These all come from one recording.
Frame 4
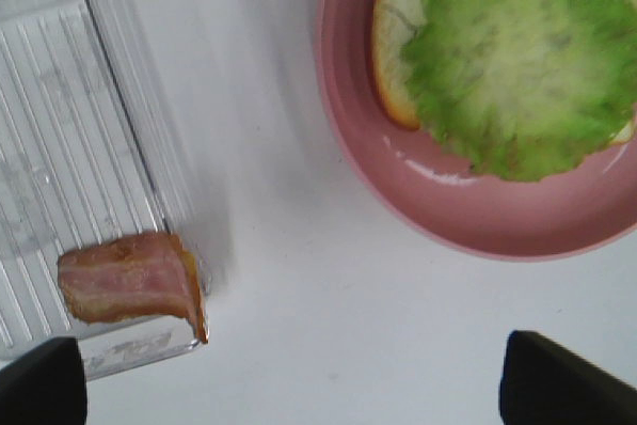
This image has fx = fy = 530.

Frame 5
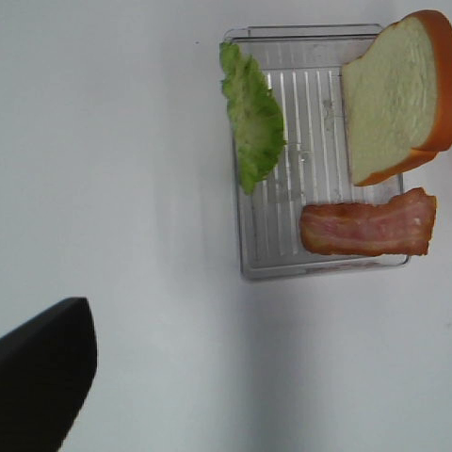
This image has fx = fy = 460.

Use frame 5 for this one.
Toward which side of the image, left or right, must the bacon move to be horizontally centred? left
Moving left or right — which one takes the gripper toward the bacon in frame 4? left
